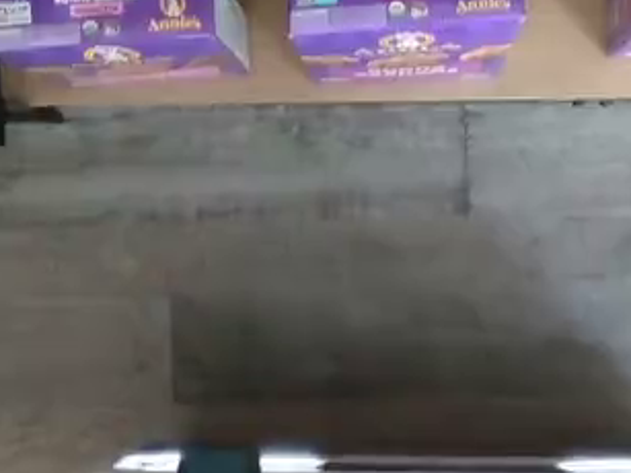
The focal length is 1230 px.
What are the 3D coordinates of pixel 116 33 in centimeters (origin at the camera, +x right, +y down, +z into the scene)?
(-11.8, -12.0, 73.1)

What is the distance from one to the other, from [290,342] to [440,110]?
22.2 centimetres

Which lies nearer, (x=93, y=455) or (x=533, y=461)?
(x=533, y=461)

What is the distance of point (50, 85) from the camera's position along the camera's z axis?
940 mm

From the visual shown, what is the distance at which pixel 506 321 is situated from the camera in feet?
3.223

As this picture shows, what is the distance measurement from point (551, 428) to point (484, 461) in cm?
26.6

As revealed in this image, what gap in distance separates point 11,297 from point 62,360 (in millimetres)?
67

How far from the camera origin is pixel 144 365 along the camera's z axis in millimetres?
1005

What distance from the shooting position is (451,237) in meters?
0.986

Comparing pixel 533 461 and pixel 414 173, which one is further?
pixel 414 173

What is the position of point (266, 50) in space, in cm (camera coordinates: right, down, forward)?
(-3.7, -14.0, 92.6)

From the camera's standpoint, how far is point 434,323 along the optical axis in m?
0.987

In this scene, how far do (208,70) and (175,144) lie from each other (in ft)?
0.432

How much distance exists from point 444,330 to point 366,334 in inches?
2.46

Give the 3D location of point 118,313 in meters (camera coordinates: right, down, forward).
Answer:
(-0.160, 0.062, 1.007)

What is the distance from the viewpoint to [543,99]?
921mm

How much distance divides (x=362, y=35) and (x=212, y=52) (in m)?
0.114

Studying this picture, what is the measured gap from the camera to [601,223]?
38.44 inches

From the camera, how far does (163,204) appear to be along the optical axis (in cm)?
100.5

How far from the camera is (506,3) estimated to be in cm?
71.7

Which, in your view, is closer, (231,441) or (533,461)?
(533,461)
